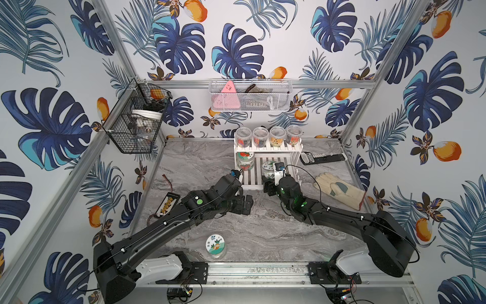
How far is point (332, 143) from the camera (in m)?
1.22
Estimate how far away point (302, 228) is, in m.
0.88
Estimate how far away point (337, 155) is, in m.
1.14
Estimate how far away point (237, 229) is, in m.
0.88
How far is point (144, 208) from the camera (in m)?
0.95
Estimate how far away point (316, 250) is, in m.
0.82
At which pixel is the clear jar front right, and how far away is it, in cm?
(277, 134), 79.2 cm
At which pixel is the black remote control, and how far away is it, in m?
(306, 158), 1.137 m
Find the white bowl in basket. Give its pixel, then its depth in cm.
(149, 116), 80.9 cm
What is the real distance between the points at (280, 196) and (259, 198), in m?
0.26
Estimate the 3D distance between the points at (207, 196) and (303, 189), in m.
0.62
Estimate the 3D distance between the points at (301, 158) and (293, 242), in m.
0.49
